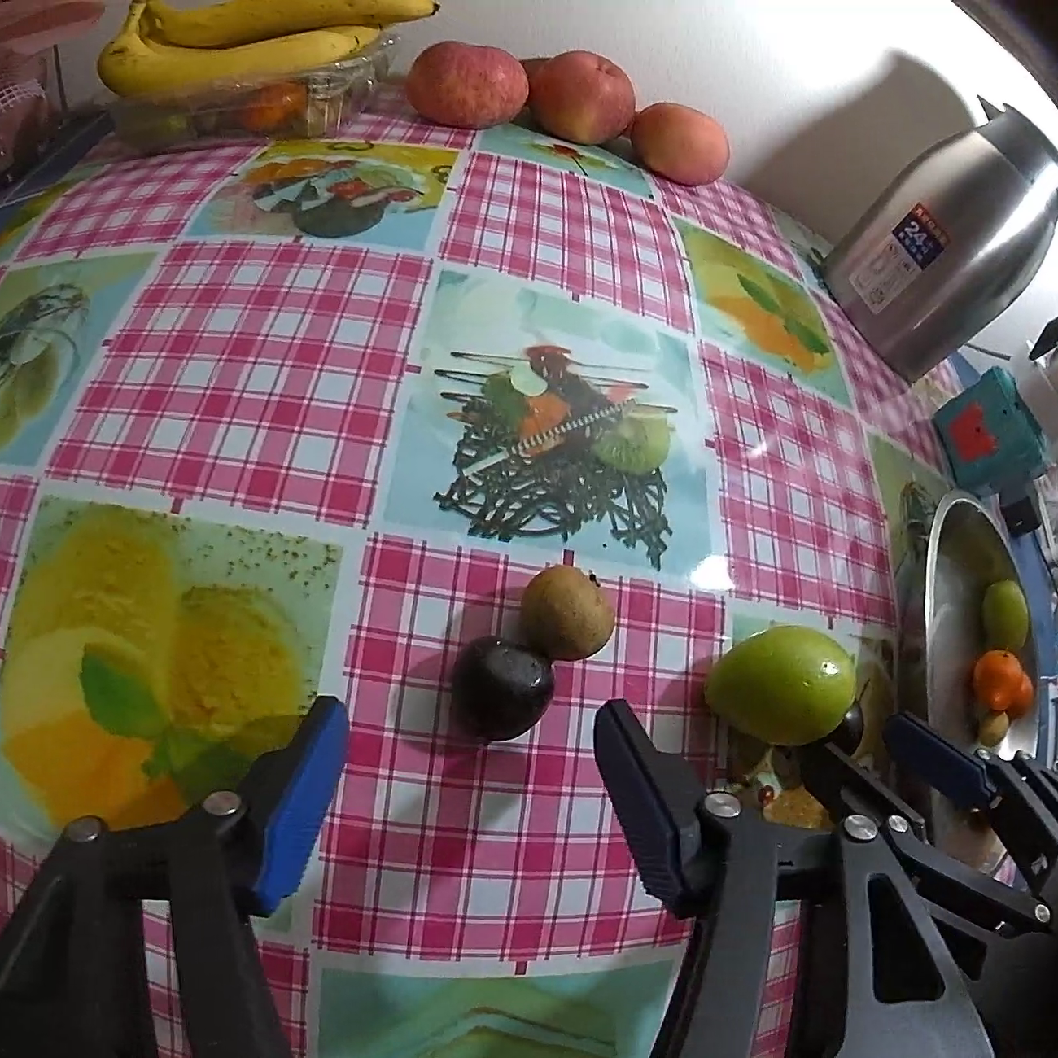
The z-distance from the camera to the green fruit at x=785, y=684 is 12 cm.
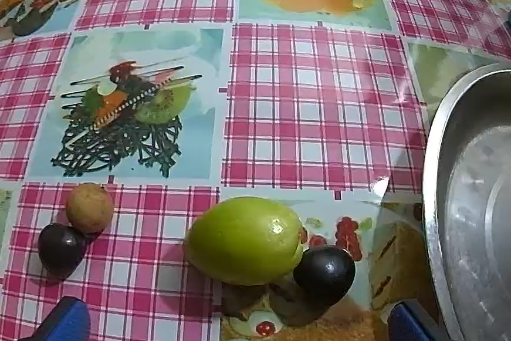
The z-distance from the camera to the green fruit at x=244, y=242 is 14 cm.
